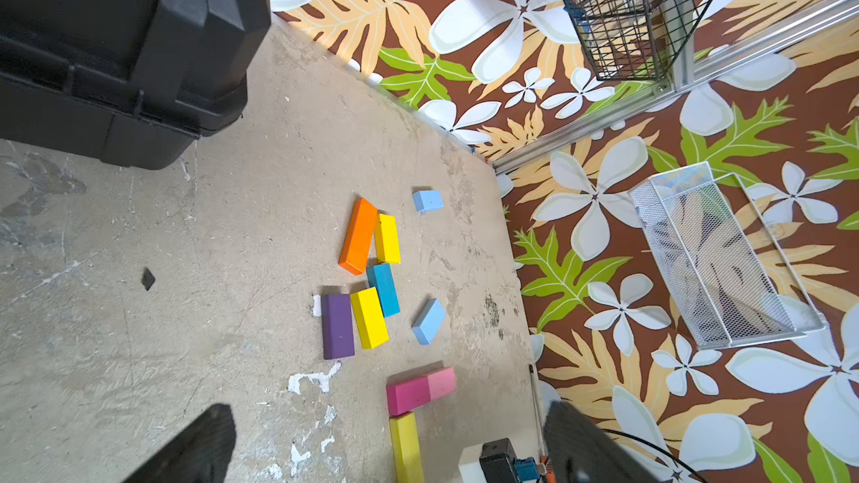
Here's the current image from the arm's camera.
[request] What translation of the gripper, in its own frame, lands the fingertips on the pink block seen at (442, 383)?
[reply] In the end effector's own frame, reaching the pink block seen at (442, 383) takes a move of 6.1 centimetres to the right, 26.4 centimetres down and 23.9 centimetres forward.
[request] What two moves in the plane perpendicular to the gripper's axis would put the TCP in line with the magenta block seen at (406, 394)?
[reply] Go 1.3 centimetres to the right and 23.3 centimetres down.
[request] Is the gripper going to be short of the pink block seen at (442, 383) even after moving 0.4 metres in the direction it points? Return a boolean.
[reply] false
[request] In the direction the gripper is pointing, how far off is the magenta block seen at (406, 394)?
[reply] 19.8 centimetres.
